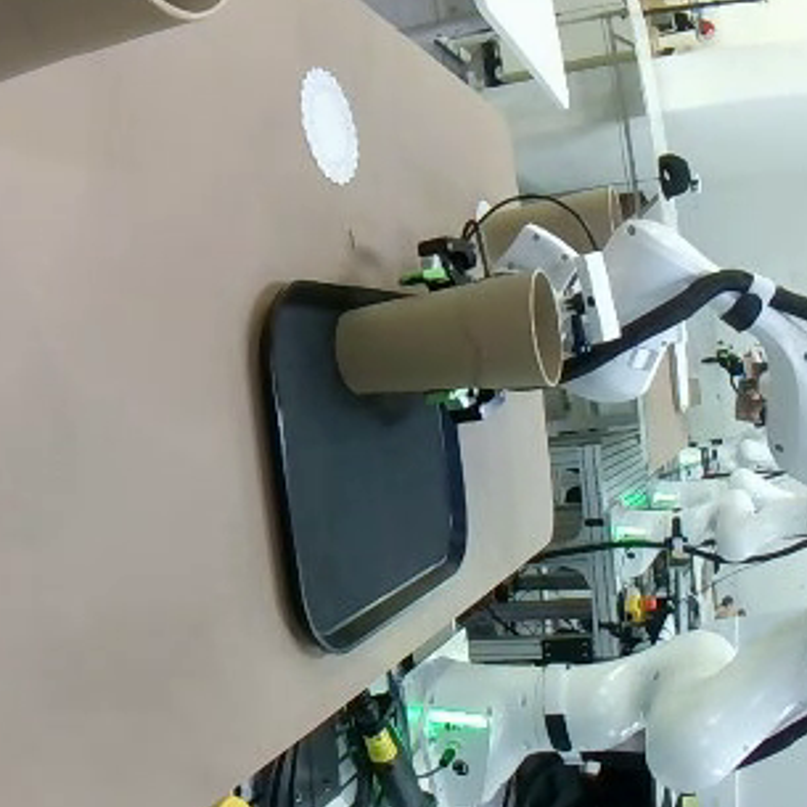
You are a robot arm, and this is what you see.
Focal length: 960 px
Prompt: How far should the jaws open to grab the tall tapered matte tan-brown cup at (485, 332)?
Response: The tall tapered matte tan-brown cup at (485, 332): about 7.2 cm.

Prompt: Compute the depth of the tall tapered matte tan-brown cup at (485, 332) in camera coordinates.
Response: I'd estimate 67.1 cm.

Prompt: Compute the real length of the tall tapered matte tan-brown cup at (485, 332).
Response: Around 16.7 cm long.

